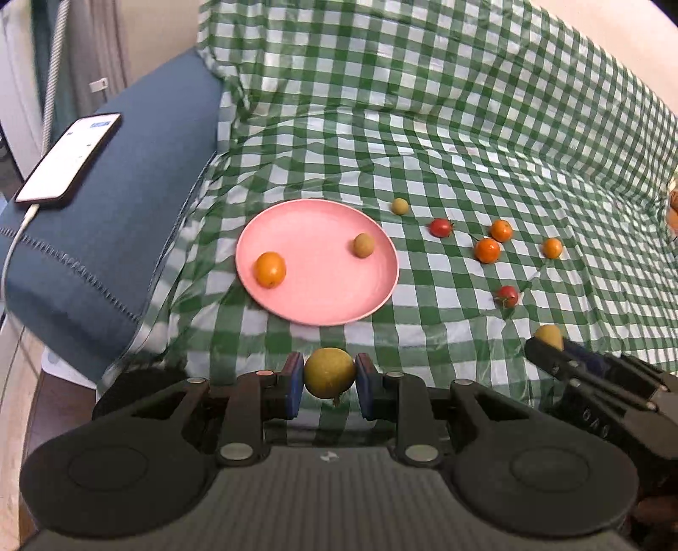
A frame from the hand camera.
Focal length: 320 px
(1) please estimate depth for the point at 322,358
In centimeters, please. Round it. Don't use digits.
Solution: Thirteen centimetres.
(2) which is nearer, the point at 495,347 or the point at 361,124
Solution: The point at 495,347.
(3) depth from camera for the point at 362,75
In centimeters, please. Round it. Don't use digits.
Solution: Fifty-eight centimetres.
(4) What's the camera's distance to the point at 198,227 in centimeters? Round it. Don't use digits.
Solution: Forty-one centimetres.
